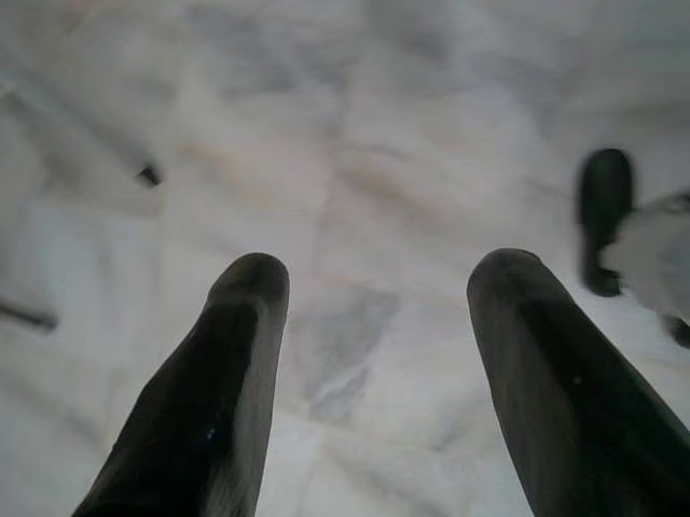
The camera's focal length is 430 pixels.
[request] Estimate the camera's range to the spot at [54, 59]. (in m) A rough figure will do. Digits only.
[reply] 0.83
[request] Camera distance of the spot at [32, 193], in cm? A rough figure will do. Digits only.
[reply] 82
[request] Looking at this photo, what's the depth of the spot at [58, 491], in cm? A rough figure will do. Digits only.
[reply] 87
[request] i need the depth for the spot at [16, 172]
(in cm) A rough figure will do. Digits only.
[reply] 83
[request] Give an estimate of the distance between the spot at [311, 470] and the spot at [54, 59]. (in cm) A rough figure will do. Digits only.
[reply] 90
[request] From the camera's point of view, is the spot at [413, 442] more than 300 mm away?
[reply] yes
